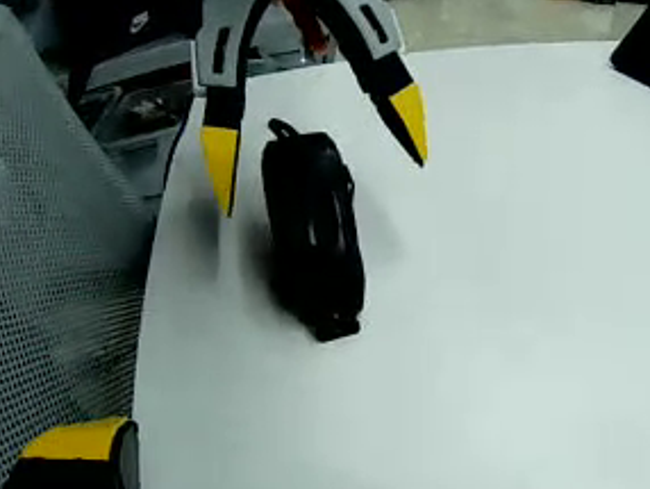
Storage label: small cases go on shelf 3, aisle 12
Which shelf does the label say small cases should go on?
The label says small cases go on shelf 3.
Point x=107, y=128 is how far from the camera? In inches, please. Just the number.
55.2
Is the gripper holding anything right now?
No, its jaws are open
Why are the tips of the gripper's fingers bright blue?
They're yellow and black, not blue
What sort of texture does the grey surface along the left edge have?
A mesh of small holes
